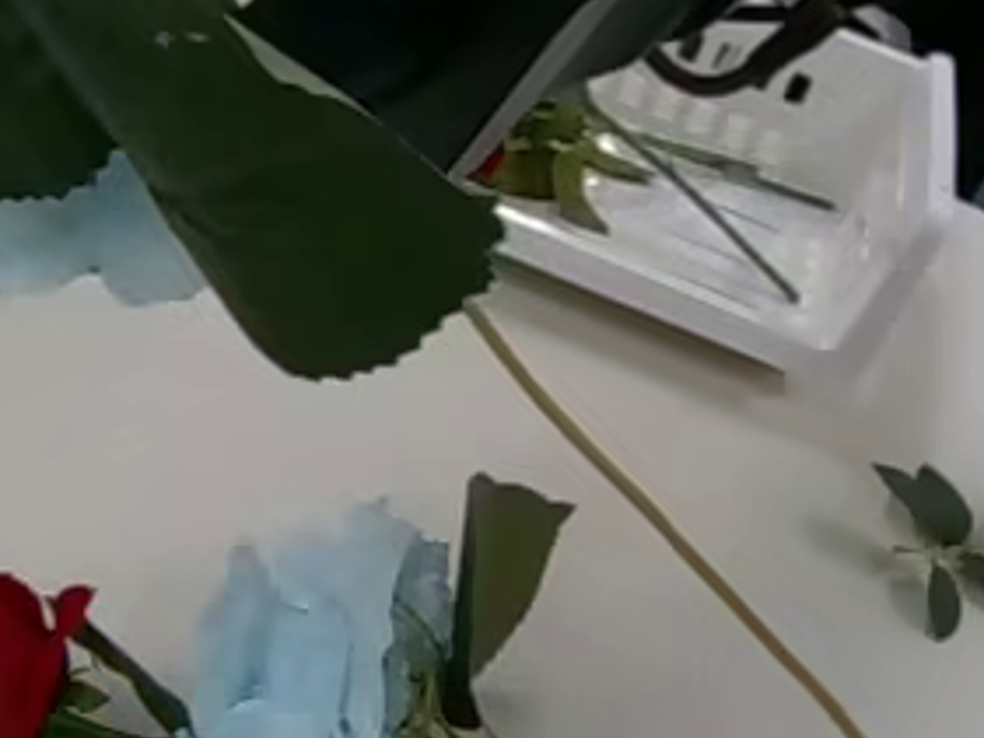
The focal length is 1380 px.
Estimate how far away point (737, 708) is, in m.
0.570
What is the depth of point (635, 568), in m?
0.618
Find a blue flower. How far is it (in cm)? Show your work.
Position in the image: (306, 680)
Edges: (201, 654), (405, 717)
Apparent span = √((405 − 201)² + (717 − 654)²) = 214 px
True span ≈ 6.9 cm
Depth = focal length × true span / apparent span = 1380 × 6.9 / 214 = 44.5 cm
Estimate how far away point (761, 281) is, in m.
0.817
